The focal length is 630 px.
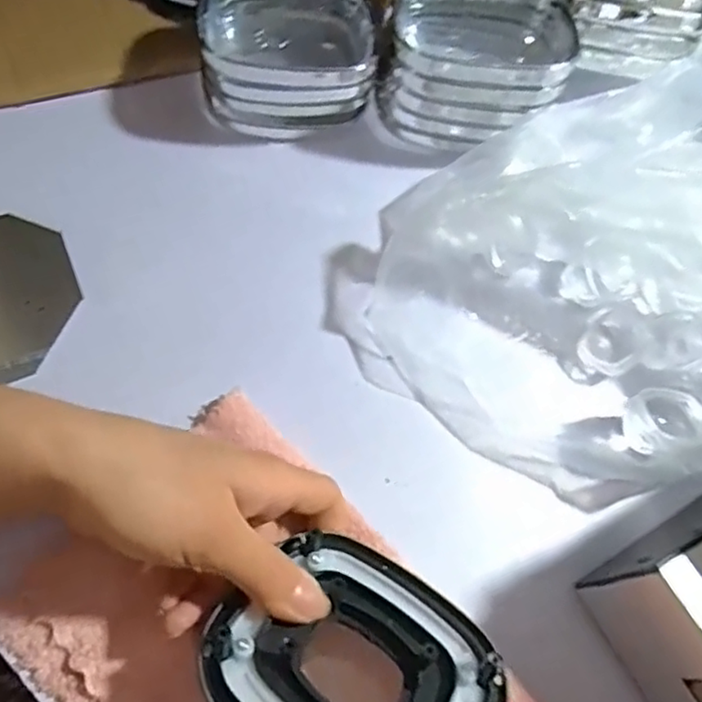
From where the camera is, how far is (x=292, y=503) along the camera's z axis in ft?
0.941

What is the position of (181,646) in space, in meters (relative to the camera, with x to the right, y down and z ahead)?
(-0.078, 0.135, 0.292)

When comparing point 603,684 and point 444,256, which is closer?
point 603,684

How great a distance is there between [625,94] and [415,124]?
14.3 centimetres

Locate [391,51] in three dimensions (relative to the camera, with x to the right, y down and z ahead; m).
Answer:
(0.026, -0.192, 0.399)

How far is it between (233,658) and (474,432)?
0.589ft

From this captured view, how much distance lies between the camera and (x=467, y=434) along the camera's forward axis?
1.200ft

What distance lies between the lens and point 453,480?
58.2 centimetres

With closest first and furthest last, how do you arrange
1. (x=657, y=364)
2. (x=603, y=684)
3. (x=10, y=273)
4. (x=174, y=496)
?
(x=174, y=496)
(x=603, y=684)
(x=10, y=273)
(x=657, y=364)

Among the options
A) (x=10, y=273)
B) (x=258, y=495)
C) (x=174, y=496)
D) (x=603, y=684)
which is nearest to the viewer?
(x=174, y=496)

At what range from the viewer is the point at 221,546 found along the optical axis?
250 millimetres

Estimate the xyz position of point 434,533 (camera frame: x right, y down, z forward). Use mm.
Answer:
(75, 165, 582)

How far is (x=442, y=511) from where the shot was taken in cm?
58.9

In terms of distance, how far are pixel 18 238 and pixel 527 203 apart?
31.5 cm

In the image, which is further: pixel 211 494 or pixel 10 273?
pixel 10 273

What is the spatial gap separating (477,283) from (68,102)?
0.312 m

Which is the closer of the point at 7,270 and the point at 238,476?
the point at 238,476

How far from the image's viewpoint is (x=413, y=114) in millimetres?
420

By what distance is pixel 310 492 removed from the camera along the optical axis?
292 millimetres

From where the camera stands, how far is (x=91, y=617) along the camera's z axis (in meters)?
0.294

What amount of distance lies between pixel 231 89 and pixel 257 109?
0.022 m

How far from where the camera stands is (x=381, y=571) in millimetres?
293

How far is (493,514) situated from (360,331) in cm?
27.4
